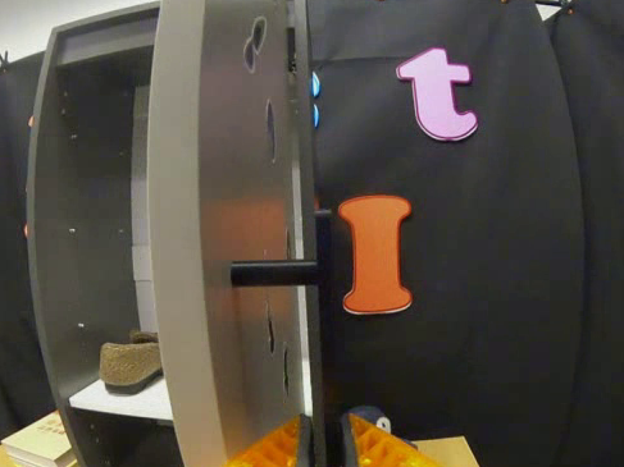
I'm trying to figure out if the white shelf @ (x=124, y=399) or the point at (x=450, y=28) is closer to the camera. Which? white shelf @ (x=124, y=399)
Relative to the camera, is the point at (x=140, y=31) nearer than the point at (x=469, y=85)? yes
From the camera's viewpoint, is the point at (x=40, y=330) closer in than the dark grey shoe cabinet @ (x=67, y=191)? yes
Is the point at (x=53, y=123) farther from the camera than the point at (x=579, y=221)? no
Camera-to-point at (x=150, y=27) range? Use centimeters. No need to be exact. 47
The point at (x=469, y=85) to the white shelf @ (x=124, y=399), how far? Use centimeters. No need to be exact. 99
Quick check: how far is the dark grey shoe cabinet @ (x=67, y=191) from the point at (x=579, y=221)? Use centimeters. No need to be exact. 102
